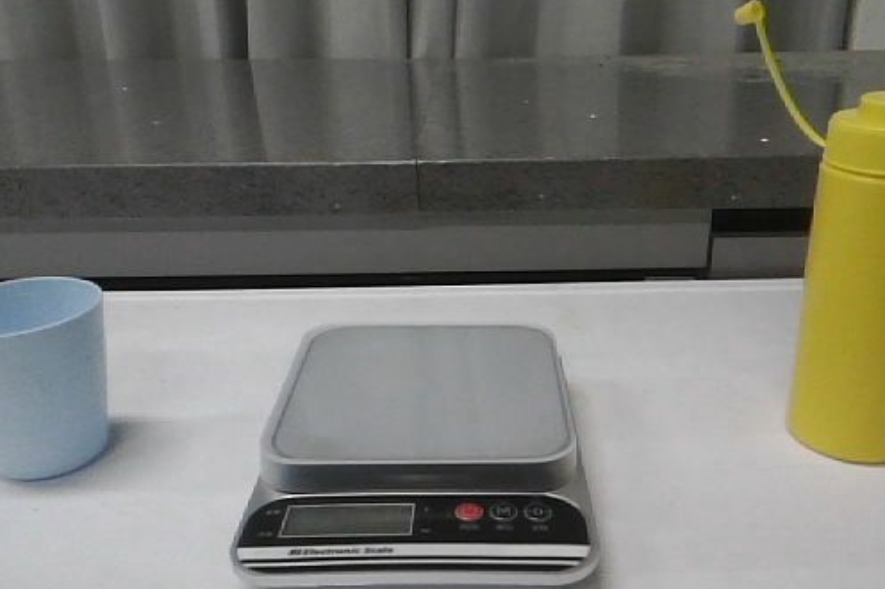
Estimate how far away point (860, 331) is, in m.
0.411
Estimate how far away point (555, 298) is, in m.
0.638
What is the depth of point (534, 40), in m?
1.245
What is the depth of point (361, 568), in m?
0.334
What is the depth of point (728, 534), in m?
0.384
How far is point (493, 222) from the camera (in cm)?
66.1
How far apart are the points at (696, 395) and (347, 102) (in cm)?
89.4
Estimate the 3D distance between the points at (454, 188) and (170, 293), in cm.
22.4
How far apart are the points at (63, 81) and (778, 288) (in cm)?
105.2
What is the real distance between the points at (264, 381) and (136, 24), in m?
0.885
